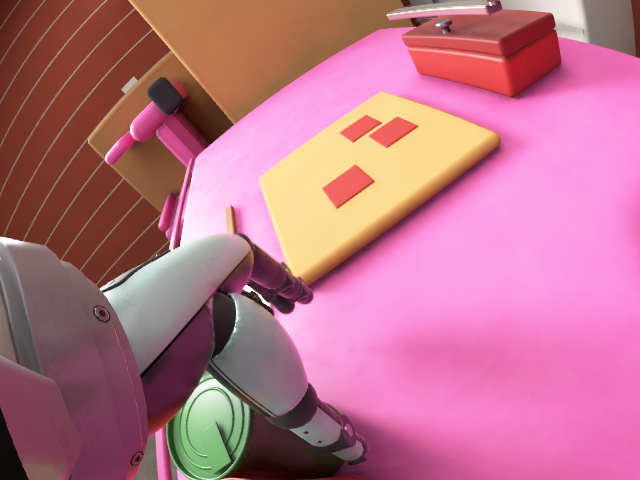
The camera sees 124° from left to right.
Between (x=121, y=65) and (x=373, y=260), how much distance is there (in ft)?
7.187

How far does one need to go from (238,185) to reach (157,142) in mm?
1109

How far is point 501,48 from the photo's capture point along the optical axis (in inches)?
9.43

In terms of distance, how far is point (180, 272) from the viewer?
0.257 ft

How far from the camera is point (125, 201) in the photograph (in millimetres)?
1992

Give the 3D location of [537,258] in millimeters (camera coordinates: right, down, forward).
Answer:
(159, 14, 175)

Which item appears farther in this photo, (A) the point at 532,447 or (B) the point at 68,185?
(B) the point at 68,185

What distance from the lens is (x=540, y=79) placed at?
0.279 m

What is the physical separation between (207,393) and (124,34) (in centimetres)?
225.4

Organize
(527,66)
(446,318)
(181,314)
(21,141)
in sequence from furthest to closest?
(21,141)
(527,66)
(446,318)
(181,314)

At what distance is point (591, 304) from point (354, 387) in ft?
0.585

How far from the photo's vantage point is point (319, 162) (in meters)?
0.387

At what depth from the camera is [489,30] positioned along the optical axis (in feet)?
0.848

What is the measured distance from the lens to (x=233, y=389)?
85mm

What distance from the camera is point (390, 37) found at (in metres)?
0.714

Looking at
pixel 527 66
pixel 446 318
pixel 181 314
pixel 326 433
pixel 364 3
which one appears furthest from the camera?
pixel 364 3

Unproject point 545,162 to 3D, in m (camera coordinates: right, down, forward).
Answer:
(0.212, -0.073, 0.214)

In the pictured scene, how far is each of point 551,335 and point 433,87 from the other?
0.398 m

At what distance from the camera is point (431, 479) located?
0.127 metres

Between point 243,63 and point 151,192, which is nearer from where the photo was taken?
point 243,63

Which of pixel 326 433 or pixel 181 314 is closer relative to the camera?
pixel 181 314

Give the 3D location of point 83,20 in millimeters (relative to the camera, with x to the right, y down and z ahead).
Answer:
(-1601, -1486, 1125)

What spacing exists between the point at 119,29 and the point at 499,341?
235.7cm
